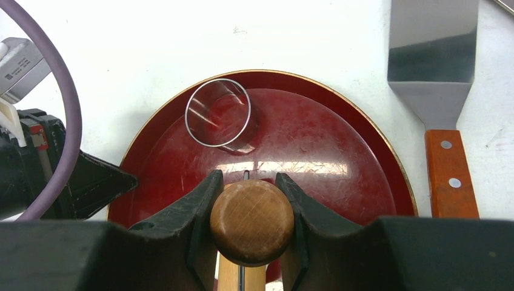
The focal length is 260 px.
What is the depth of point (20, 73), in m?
0.177
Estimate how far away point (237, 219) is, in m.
0.088
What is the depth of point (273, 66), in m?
0.292
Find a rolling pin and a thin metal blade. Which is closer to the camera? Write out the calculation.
Rolling pin: at (252, 219), depth ~ 8.7 cm
Thin metal blade: at (433, 33), depth ~ 24.9 cm
Compare the depths: 8.7 < 24.9
Closer to the camera: rolling pin
